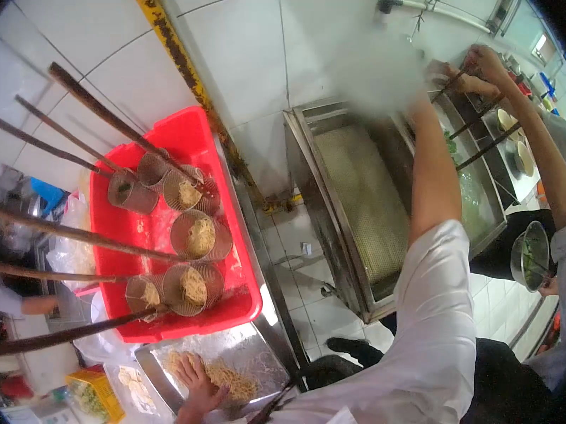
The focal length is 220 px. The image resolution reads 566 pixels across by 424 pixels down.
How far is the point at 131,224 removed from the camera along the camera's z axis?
1.645 feet

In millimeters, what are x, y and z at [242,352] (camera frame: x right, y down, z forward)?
(-90, 330, 428)

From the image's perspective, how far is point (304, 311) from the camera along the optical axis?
1.202 meters

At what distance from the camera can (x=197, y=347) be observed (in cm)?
43.0

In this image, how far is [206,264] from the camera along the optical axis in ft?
1.503

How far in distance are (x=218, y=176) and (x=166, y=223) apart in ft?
0.826

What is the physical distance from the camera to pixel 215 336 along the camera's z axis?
17.19 inches

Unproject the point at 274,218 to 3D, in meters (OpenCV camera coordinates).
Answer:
(-0.050, 0.041, 1.283)

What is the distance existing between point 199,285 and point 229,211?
7.60 inches

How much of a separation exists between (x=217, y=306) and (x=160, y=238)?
22.4cm

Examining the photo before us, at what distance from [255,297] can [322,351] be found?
112.9cm

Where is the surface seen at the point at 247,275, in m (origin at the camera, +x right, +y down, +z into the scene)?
(-0.053, 0.097, 0.319)

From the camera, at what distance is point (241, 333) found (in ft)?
1.438

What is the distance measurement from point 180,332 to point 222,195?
10.19 inches

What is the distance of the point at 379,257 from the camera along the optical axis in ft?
1.930

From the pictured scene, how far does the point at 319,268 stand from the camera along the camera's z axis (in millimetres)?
1276

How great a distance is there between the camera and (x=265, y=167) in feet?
3.085
